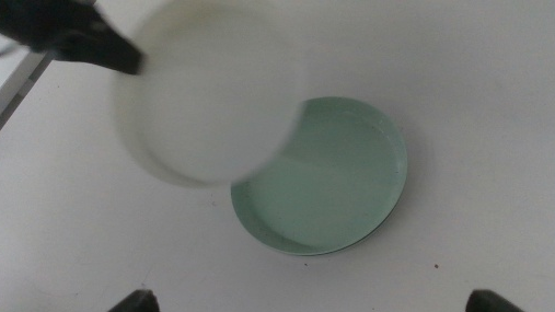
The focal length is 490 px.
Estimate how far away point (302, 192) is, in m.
0.52
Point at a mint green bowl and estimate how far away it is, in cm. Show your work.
Location: (312, 204)
Opposite edges: (270, 246), (384, 115)
Apparent span = √((384 − 270)² + (246 − 115)²) = 174 px
Physical span ≈ 18.5 cm
Depth = focal length × physical span ÷ apparent span = 490 × 18.5 ÷ 174 = 52.1 cm
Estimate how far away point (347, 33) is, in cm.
61.3
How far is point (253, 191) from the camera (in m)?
0.54
